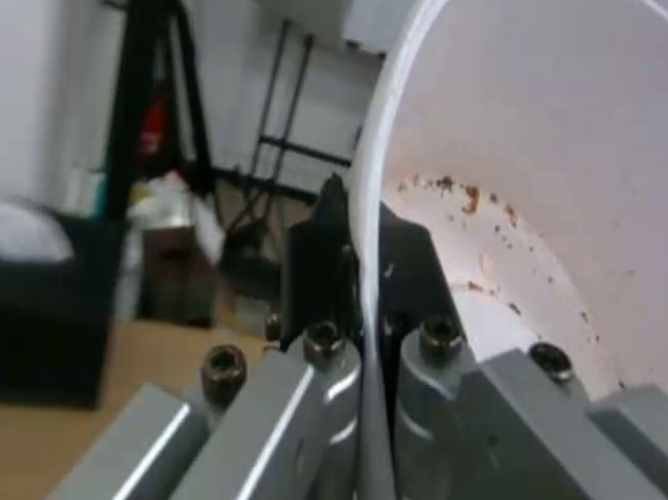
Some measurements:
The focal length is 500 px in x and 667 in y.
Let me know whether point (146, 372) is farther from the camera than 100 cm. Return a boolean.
false
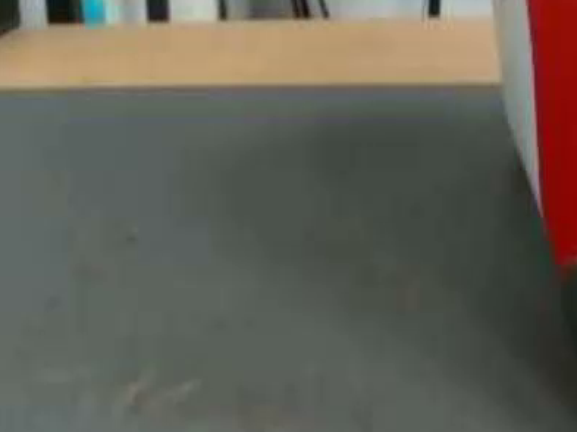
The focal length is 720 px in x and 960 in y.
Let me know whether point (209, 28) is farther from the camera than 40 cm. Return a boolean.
true
